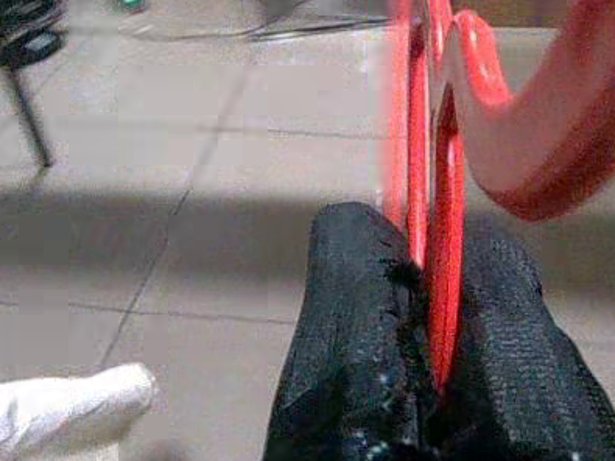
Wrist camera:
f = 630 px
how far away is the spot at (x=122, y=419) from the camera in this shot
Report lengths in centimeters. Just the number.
54.6

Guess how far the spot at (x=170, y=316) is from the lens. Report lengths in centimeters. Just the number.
108.1

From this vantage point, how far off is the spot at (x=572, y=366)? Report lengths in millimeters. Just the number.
61

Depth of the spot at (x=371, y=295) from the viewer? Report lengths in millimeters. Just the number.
68

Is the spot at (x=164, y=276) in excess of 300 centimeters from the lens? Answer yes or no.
No

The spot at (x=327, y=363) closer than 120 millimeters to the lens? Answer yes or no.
Yes

